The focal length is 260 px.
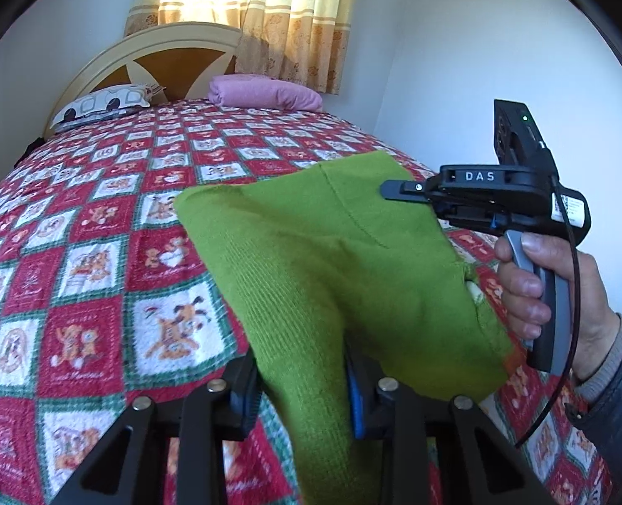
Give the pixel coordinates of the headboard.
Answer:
[142, 60]

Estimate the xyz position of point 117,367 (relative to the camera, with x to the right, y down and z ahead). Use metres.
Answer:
(-0.143, 0.082, 0.134)

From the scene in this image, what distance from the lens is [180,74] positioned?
111.5 centimetres

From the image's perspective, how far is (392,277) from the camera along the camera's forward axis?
17.0 centimetres

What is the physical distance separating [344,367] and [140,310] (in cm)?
18.1

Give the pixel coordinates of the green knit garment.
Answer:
[330, 259]

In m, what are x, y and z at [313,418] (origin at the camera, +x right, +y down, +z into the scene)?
(0.001, 0.056, 0.073)

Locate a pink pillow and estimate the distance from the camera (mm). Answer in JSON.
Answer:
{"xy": [263, 90], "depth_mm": 1030}

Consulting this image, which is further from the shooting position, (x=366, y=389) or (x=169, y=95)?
(x=169, y=95)

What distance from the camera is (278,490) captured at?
0.098 m

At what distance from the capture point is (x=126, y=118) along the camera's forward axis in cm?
79.8

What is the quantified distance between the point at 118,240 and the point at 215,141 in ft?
1.324

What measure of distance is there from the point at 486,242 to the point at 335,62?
1735 millimetres

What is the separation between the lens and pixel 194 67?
3.697 feet

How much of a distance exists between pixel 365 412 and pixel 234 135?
2.253 feet

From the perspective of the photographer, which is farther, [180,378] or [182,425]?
[180,378]

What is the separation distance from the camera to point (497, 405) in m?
0.155

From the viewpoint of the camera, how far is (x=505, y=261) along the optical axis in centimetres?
15.4

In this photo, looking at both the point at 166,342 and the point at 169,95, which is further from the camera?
the point at 169,95

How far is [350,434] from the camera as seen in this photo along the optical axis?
69mm
